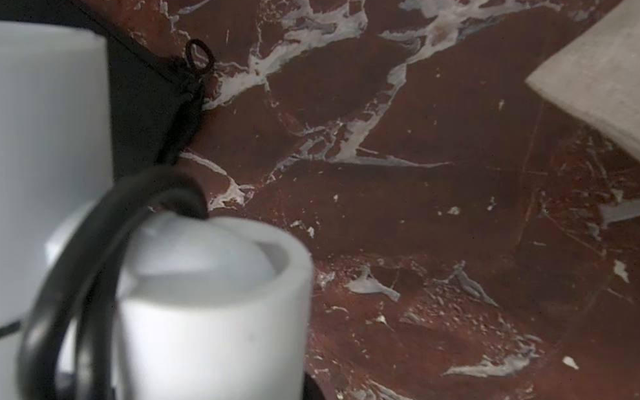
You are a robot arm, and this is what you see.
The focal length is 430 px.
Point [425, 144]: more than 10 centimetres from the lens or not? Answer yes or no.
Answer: yes
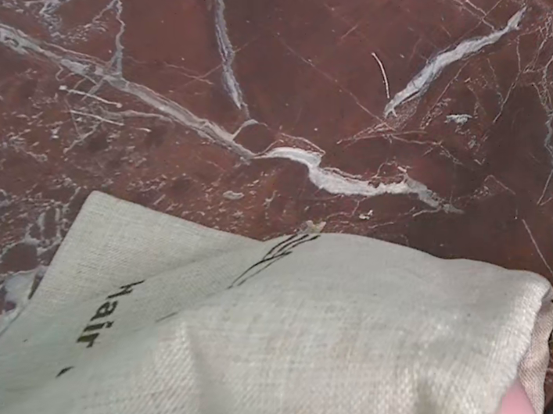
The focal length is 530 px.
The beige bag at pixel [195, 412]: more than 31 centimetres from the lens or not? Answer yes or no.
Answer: no
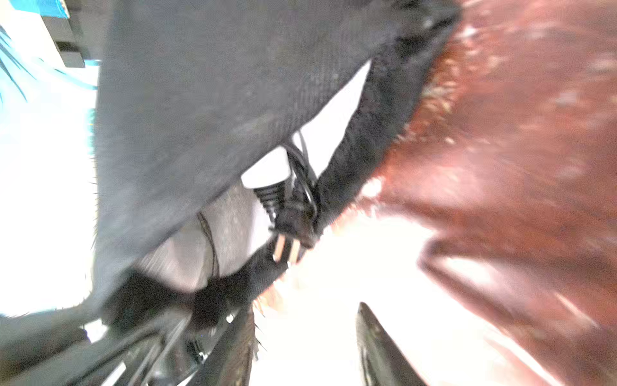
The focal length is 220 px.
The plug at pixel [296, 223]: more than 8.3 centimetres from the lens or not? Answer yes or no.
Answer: yes
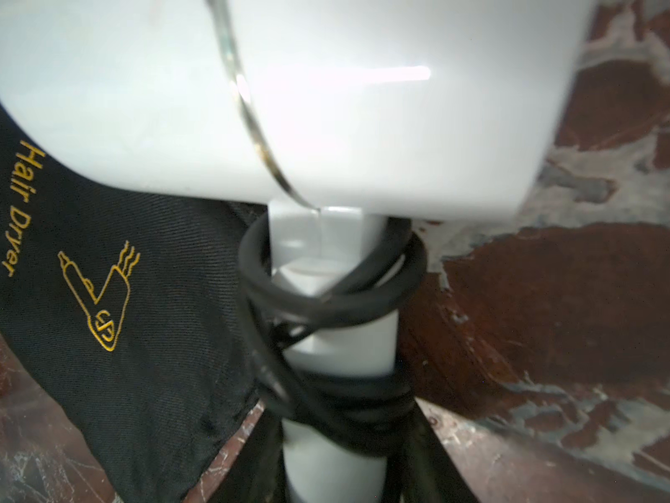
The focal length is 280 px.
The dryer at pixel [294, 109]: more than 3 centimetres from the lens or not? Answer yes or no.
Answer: yes
